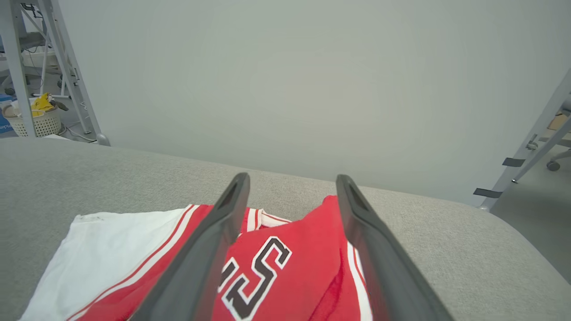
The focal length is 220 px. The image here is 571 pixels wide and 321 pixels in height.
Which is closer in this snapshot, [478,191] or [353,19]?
[353,19]

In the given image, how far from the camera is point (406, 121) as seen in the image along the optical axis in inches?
19.43

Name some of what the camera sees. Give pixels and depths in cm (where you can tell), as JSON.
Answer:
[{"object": "garment", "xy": [285, 263], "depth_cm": 16.0}, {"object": "metal frame leg", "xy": [53, 39]}, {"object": "basket", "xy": [39, 118], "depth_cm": 107.4}]

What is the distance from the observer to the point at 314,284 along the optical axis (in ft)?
0.500

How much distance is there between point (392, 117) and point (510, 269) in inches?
13.28

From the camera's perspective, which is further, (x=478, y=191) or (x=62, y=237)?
(x=478, y=191)

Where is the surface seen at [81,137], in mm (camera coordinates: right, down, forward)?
(-1160, -125, 1214)

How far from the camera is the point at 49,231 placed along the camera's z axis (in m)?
0.231

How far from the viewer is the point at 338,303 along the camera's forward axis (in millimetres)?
153

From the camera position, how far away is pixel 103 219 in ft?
0.827

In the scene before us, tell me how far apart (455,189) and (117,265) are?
69.2 centimetres

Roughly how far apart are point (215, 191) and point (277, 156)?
302 millimetres

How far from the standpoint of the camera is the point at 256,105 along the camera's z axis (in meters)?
0.550

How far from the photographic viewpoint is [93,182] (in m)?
0.314

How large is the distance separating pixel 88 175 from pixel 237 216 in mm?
371

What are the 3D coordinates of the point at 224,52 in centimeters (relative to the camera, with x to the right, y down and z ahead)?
(-13.9, -24.9, 50.2)

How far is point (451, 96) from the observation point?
0.449 metres
